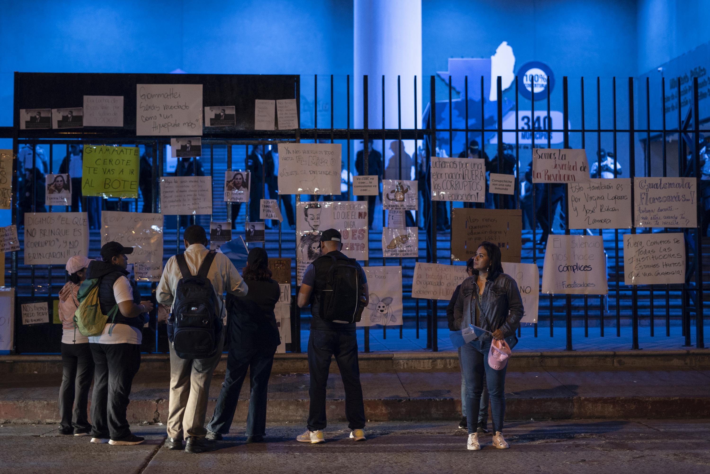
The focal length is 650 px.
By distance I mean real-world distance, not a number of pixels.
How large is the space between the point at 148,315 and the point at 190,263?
3116mm

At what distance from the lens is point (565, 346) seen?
8.46 m

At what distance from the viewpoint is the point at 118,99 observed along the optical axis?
25.2ft

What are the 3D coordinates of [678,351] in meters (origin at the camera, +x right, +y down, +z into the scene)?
(3.94, 1.39, 7.86)

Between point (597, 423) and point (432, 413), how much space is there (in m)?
1.55

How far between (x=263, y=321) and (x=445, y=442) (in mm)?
1826

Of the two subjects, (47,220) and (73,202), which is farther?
(73,202)

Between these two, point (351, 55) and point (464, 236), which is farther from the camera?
point (351, 55)

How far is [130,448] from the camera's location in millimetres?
5129

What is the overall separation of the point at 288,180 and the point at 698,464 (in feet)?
16.5

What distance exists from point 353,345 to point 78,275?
2.42m

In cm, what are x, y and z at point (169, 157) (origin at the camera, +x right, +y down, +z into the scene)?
(-604, -260, 2103)

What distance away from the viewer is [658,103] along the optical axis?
20.4 m

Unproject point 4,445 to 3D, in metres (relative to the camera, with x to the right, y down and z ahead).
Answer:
(-2.83, 1.69, 5.22)

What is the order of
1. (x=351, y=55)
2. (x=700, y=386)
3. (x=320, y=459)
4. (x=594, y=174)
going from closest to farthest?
1. (x=320, y=459)
2. (x=700, y=386)
3. (x=594, y=174)
4. (x=351, y=55)

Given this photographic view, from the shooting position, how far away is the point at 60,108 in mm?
7676

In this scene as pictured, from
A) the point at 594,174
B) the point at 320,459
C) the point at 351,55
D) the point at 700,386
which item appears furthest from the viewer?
the point at 351,55

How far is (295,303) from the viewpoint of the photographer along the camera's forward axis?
25.5ft

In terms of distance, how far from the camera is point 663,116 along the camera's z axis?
25.5ft

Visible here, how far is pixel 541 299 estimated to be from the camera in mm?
11367

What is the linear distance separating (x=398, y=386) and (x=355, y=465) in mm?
2180

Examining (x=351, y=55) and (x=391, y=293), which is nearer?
(x=391, y=293)

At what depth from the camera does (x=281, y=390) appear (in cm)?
660
